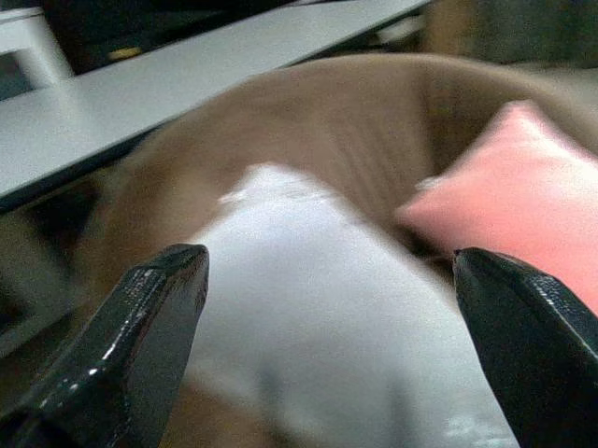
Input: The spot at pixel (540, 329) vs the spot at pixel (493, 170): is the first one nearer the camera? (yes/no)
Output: Yes
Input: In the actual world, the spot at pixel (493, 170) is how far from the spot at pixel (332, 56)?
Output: That's roughly 42.5 centimetres.
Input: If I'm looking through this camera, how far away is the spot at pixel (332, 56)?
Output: Roughly 79.7 centimetres.
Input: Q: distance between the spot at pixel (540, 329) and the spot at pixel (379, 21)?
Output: About 98.2 centimetres apart.
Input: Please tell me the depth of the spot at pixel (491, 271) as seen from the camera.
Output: Roughly 8.6 centimetres.
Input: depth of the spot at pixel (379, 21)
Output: It's roughly 89.9 centimetres from the lens.
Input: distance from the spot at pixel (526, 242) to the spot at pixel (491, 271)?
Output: About 46.8 centimetres, straight-line.
